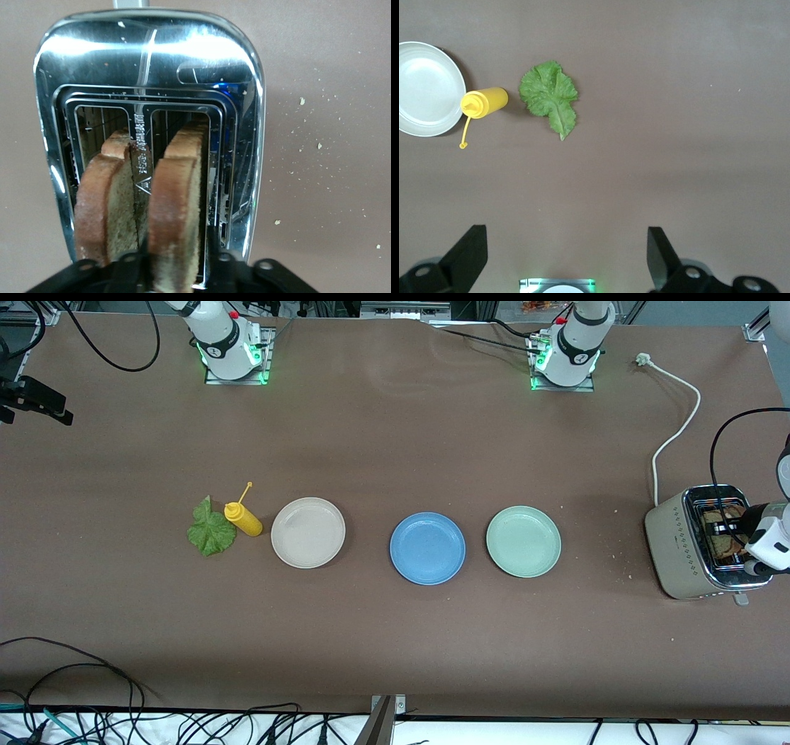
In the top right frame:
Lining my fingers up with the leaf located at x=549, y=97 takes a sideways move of seven centimetres left.
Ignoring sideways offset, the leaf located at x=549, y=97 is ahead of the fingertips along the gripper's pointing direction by forty-three centimetres.
